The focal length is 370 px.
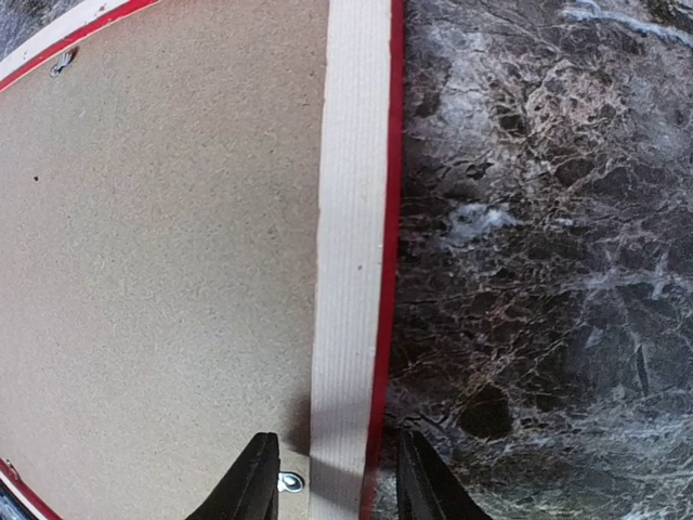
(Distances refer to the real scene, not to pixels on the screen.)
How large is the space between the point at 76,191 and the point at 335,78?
0.378 ft

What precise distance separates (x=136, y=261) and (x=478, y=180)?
0.113m

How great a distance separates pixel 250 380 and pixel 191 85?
0.319 feet

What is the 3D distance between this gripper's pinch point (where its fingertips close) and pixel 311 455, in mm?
11

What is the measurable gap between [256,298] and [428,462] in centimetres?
6.4

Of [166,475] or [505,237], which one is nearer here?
[505,237]

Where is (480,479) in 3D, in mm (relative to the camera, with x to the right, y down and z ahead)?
(45, 68, 96)

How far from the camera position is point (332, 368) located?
0.095m

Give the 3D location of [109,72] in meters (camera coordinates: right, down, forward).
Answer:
(-0.091, -0.076, 0.117)

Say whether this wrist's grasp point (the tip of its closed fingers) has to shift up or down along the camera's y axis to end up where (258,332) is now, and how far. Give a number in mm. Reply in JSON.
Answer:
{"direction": "up", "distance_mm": 31}

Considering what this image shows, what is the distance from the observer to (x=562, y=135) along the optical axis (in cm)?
8.2

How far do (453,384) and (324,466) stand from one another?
4.5 cm

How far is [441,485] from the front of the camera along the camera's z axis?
0.066 metres

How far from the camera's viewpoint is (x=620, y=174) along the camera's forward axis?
7.8cm

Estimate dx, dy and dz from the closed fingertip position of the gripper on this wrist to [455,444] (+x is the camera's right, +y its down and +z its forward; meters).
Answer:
(0.035, 0.003, 0.004)

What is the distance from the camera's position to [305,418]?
0.105 metres

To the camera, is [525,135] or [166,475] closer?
[525,135]

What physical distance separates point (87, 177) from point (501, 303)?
0.154m

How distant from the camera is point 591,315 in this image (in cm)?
8.3

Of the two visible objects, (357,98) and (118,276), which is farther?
(118,276)

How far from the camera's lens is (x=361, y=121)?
88 millimetres

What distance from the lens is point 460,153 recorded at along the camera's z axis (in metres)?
0.092

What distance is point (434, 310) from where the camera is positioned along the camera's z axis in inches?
3.83

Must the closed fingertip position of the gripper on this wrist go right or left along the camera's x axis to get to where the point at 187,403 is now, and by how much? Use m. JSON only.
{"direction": "left", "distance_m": 0.053}

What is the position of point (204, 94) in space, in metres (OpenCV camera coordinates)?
(-0.042, -0.053, 0.105)
